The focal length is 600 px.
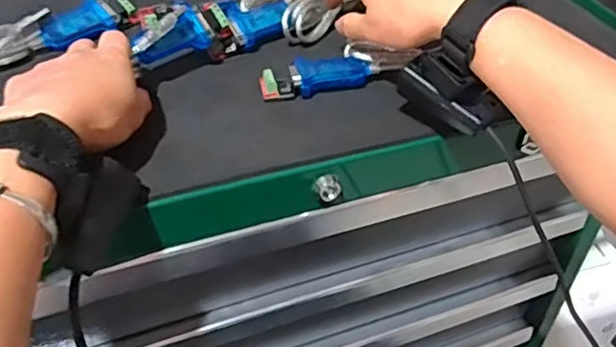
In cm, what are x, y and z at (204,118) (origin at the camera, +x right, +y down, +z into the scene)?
(-7.5, -4.2, 45.4)

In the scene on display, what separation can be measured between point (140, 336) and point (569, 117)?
373 millimetres

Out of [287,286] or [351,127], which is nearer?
[351,127]

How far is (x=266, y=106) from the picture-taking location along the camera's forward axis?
46.4cm

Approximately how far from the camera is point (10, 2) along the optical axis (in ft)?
1.944

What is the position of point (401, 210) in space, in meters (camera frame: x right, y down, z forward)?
(0.081, 0.031, 0.507)

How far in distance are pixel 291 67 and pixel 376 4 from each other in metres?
0.087

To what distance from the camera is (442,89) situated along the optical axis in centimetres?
40.3

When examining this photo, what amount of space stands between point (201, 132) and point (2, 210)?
0.176m

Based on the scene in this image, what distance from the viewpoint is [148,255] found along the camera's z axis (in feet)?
1.361

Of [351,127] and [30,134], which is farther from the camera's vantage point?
[351,127]

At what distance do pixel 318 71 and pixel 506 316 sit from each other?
1.457 feet

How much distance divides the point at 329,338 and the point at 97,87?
0.366 meters

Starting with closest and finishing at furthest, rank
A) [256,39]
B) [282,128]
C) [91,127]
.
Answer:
[91,127]
[282,128]
[256,39]

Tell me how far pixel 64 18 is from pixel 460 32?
33.8 centimetres

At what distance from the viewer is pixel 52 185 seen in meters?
0.311

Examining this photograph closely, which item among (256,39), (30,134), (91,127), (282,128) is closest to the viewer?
(30,134)

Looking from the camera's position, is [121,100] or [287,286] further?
[287,286]

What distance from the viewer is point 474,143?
1.480 feet

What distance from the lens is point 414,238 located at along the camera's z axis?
0.556 m

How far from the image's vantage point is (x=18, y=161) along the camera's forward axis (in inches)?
11.88

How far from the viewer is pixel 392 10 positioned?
0.419 metres

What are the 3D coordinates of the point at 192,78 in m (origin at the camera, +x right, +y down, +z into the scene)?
(-0.091, -0.078, 0.494)
